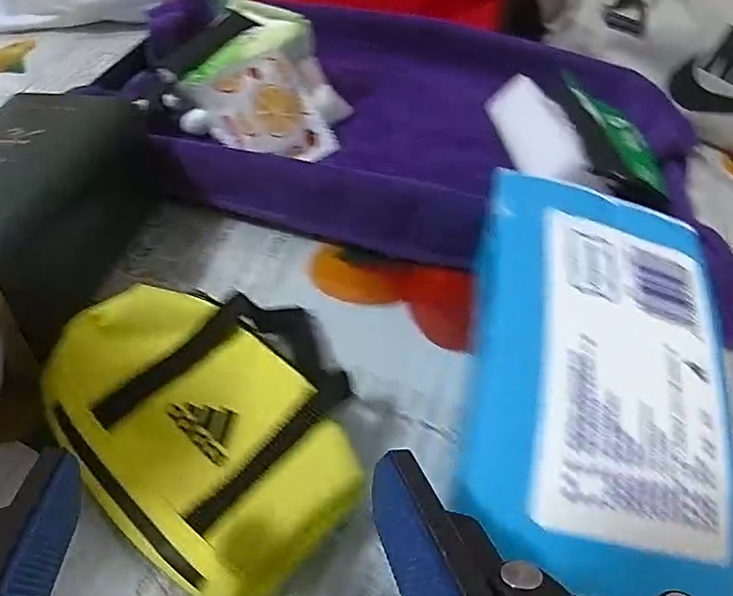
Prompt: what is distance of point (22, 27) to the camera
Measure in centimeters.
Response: ~41.9 centimeters

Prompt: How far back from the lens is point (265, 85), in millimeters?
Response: ~280 millimeters

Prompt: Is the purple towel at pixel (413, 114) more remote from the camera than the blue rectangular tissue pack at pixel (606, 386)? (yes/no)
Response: yes

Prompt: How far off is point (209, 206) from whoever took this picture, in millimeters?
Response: ~270 millimeters

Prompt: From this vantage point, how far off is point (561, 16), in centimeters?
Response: ~39.8 centimeters

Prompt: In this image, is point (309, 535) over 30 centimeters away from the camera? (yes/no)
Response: no

